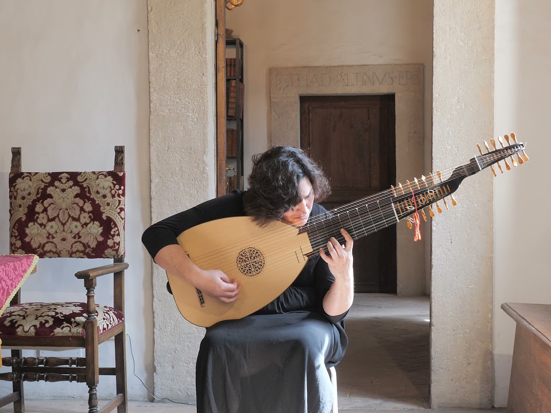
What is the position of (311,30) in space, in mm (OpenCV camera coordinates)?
(356, -1745, 5521)

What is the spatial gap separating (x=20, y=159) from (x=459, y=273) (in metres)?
2.12

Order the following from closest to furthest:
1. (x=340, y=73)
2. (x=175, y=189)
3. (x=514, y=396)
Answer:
(x=514, y=396), (x=175, y=189), (x=340, y=73)

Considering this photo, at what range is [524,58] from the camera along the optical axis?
2506 millimetres

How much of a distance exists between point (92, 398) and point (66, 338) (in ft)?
0.89

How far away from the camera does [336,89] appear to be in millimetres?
5491

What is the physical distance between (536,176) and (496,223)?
281 millimetres

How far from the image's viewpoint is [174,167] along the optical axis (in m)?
2.75

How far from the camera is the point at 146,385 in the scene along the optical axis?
9.30 ft

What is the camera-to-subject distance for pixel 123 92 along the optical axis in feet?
9.26

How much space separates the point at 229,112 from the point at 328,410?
4.19m

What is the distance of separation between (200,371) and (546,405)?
3.77 ft

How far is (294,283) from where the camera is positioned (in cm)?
180

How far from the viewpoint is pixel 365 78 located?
5468mm

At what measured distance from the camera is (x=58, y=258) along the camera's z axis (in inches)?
114

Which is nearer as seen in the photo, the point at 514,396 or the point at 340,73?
the point at 514,396

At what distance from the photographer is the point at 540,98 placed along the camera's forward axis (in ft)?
8.21

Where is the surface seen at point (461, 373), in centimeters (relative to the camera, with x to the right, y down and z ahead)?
(87, 78, 258)

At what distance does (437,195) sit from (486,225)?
3.62 ft

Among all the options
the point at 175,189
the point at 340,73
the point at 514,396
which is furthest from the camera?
the point at 340,73

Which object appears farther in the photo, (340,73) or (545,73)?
(340,73)

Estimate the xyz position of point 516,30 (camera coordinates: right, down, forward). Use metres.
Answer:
(1.10, -0.80, 2.51)

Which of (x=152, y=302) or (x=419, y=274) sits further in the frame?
(x=419, y=274)
